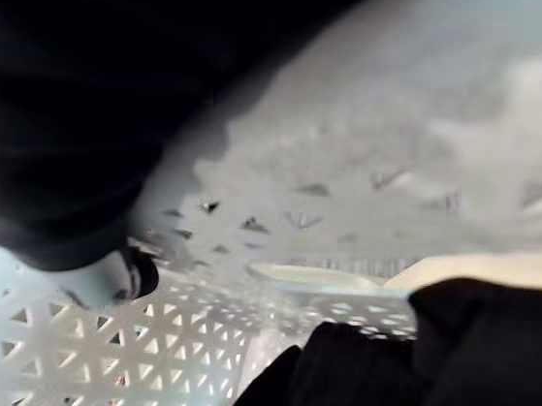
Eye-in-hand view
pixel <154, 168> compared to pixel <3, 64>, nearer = pixel <3, 64>
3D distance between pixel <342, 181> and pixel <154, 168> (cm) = 3.8
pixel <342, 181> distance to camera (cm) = 5.5
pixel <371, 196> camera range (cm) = 5.6
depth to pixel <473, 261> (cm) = 6.6
